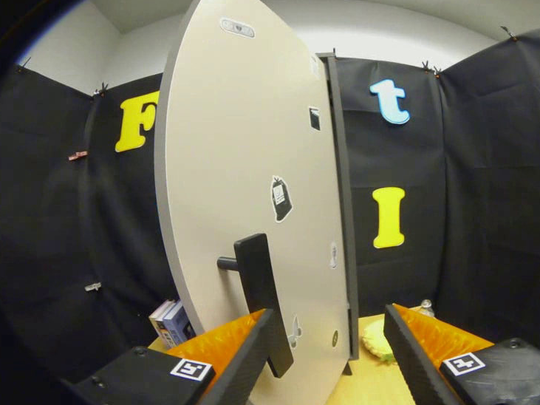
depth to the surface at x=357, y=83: 39.1 in
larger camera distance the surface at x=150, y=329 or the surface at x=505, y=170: the surface at x=150, y=329
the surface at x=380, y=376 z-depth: 18.4 in
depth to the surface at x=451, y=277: 36.7 in
